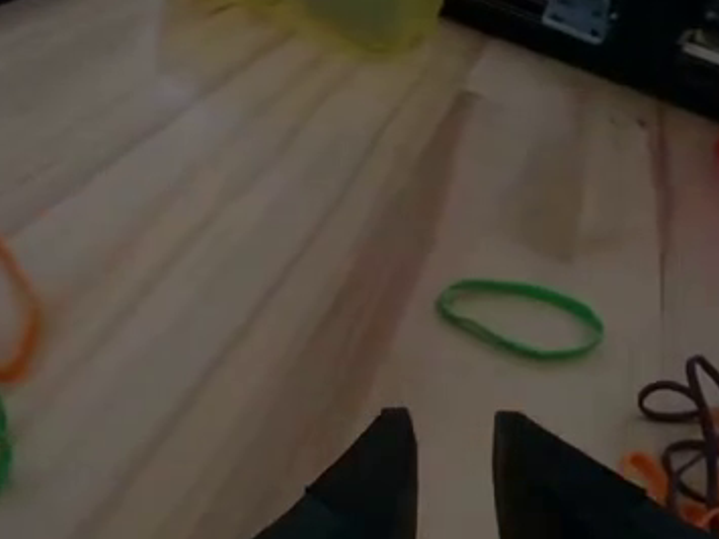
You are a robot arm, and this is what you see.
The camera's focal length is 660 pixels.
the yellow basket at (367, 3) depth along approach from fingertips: 13.9 in
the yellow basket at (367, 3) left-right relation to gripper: Left
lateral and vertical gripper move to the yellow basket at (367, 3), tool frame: Left by 1.3 in, up by 4.3 in
